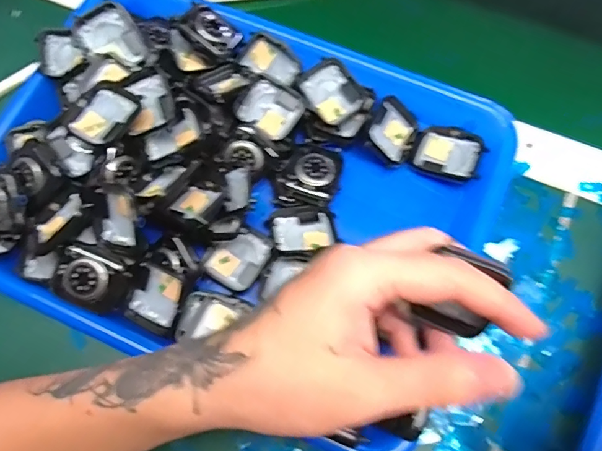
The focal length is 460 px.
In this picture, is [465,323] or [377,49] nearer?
[465,323]

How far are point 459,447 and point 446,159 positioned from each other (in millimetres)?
189

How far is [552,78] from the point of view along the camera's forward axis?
44.81 inches

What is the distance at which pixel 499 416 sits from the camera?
0.943 feet

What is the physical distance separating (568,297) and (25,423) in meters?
0.33

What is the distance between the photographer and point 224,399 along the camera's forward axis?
0.18m

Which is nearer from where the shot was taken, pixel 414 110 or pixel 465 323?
pixel 465 323

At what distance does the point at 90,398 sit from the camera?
0.20m

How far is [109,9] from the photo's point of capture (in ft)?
1.01

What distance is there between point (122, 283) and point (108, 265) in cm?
1.4

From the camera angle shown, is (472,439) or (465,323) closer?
(465,323)

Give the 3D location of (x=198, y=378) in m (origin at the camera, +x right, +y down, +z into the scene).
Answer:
(-0.043, 0.063, 0.187)

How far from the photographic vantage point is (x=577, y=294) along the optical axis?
0.32 m

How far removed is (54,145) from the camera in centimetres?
29.2

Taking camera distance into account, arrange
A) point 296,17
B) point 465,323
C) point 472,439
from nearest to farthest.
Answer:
point 465,323
point 472,439
point 296,17

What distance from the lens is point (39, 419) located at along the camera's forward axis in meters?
0.20

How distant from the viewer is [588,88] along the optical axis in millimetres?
1108

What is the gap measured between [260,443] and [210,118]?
0.20m

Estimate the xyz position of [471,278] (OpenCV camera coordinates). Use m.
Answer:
(0.066, 0.021, 0.185)

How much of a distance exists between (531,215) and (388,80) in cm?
13.8

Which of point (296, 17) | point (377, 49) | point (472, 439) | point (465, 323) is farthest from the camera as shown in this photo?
point (377, 49)

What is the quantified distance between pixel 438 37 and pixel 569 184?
2.887ft

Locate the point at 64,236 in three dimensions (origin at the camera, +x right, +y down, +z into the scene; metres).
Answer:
(-0.142, 0.006, 0.269)
